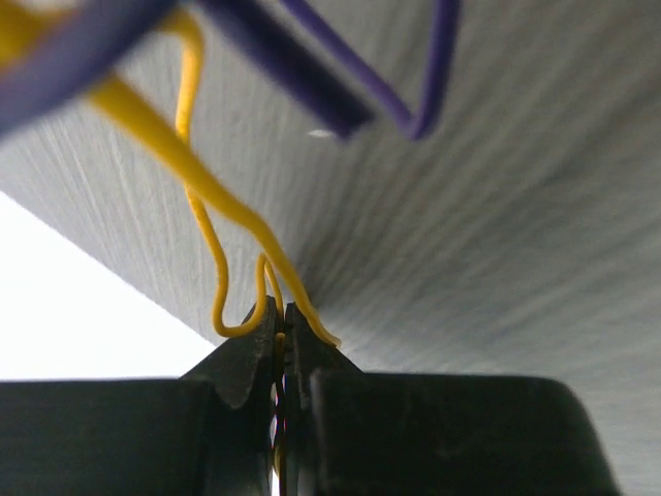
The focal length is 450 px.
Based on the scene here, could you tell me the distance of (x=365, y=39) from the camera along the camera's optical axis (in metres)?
0.063

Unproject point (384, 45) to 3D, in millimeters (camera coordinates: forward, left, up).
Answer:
(62, -7, 28)

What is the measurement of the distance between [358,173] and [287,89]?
2.1 cm

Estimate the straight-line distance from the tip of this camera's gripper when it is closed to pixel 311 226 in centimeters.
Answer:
4.8

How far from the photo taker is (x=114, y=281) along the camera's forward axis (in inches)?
14.63

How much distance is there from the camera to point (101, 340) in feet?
1.149

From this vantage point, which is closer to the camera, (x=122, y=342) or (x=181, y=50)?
(x=181, y=50)

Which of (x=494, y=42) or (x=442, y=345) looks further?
(x=442, y=345)

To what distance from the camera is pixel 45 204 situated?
24.2 centimetres

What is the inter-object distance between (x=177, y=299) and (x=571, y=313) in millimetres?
201

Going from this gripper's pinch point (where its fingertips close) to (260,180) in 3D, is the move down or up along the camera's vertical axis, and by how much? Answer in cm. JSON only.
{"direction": "up", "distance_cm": 3.5}

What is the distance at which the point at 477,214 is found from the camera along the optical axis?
7.8 centimetres

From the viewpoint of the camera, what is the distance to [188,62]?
0.278 ft

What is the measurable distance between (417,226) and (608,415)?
0.204ft

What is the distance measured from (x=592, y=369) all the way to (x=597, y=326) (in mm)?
15

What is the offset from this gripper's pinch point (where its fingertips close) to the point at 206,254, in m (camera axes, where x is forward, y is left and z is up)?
(0.015, 0.029, 0.016)

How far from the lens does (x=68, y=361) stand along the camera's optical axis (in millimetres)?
337

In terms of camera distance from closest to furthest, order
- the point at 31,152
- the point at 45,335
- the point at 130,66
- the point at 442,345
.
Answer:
the point at 130,66
the point at 442,345
the point at 31,152
the point at 45,335

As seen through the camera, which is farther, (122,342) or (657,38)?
(122,342)

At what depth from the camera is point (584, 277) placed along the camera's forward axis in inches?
3.00

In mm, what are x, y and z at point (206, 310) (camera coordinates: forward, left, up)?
(225, 64, -32)

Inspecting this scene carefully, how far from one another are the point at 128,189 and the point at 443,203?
12.0 centimetres

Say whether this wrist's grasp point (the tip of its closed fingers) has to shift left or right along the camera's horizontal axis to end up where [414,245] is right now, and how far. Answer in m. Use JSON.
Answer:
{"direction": "right", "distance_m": 0.034}

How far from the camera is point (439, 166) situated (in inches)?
2.92

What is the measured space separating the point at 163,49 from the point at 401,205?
5.7 centimetres

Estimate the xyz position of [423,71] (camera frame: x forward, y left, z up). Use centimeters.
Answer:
(6.2, -1.3, 2.4)

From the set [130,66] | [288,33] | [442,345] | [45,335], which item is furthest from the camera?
[45,335]
